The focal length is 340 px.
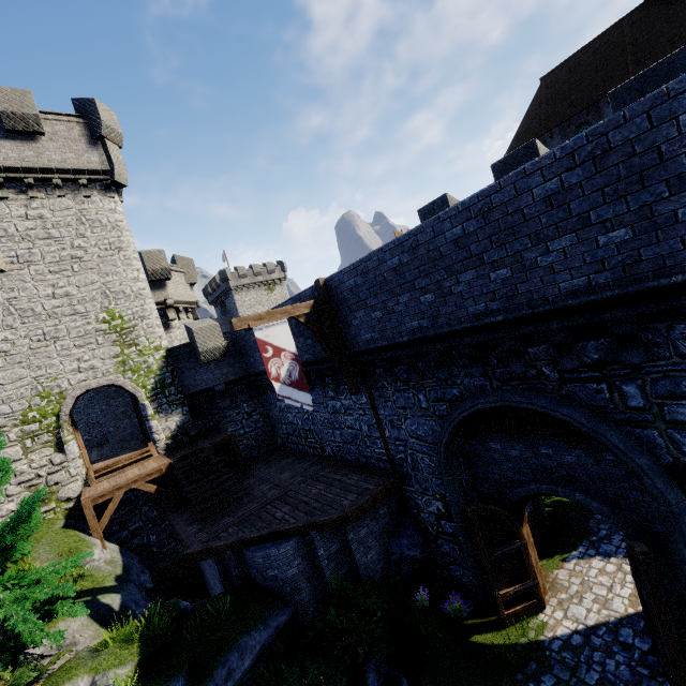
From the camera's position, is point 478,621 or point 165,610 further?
point 478,621

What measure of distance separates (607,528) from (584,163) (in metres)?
12.4

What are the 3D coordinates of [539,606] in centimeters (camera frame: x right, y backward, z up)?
(550, -959, -736)

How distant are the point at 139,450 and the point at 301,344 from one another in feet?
32.6

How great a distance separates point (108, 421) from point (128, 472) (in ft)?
29.8

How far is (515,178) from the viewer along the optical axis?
6188 mm

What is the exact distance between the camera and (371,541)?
1098cm

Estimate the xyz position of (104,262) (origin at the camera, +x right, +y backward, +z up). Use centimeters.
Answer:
(-1171, -1684, 397)

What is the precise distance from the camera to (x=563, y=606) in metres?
9.59

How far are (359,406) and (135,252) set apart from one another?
14.4 meters

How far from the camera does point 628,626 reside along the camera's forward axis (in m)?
8.58

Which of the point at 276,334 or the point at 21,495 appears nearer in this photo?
the point at 276,334

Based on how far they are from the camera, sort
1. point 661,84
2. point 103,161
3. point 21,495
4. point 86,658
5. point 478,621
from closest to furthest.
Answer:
1. point 661,84
2. point 86,658
3. point 478,621
4. point 21,495
5. point 103,161

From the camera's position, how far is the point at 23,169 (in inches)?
601

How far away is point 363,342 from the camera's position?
10.6m

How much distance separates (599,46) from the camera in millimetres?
26969

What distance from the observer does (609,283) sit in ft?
18.2

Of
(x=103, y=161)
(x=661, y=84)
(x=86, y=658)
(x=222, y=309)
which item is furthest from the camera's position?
(x=222, y=309)

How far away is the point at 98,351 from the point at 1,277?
464 cm

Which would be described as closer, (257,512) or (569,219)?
(569,219)

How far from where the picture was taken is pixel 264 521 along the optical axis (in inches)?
444

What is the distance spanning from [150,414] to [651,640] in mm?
19159

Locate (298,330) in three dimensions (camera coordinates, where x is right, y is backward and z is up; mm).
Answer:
(-1738, -13398, 482)
